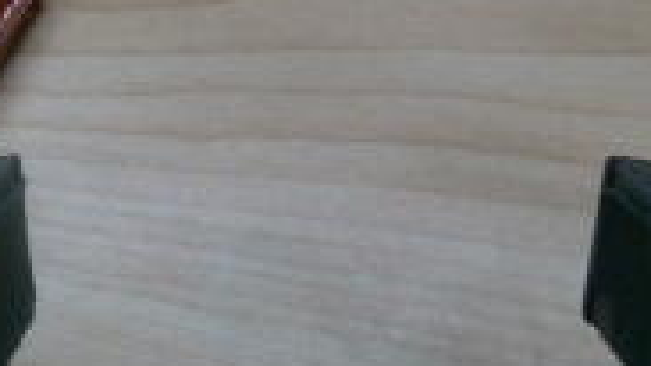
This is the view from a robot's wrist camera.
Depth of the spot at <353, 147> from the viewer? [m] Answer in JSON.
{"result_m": 0.150}
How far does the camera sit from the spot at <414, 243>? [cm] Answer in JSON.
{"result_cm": 14.3}
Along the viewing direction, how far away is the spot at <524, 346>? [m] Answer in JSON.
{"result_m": 0.137}
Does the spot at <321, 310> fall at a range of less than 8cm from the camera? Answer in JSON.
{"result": false}
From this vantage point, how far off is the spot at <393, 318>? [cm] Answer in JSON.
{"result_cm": 13.7}
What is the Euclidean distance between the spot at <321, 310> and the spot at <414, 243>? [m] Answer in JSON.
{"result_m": 0.021}
